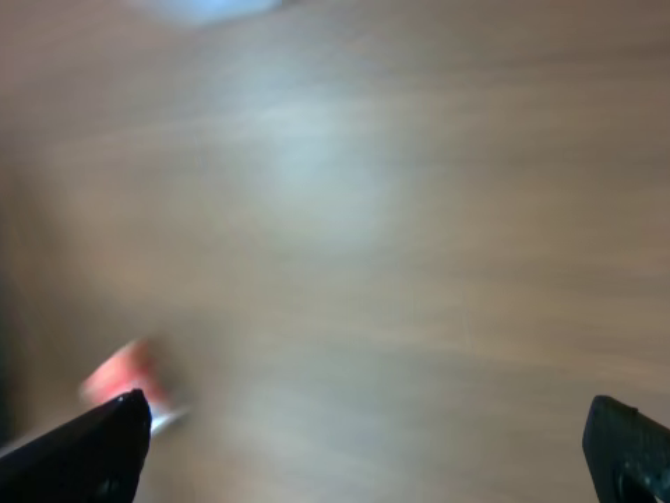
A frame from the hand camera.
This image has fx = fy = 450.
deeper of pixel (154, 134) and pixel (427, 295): pixel (154, 134)
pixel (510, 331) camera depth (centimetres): 24.1
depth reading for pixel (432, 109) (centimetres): 24.3
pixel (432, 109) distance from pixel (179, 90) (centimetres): 19.7
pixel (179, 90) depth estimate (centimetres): 34.0
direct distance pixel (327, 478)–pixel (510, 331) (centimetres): 18.0
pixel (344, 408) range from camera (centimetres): 31.0
